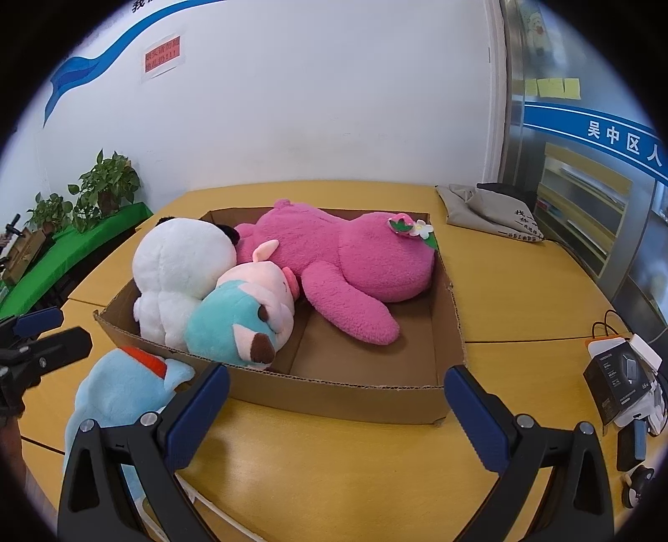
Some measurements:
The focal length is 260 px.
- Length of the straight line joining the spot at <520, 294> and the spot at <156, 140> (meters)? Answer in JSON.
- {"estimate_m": 1.470}
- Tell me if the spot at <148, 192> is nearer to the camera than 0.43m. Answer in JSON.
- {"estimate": false}
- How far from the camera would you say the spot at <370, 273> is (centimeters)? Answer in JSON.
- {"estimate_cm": 31.3}
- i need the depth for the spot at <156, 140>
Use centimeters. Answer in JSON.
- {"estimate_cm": 84.5}
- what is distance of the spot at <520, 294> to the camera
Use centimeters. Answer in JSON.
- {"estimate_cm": 38.7}
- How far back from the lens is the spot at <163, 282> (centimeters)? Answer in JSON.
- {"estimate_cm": 27.3}
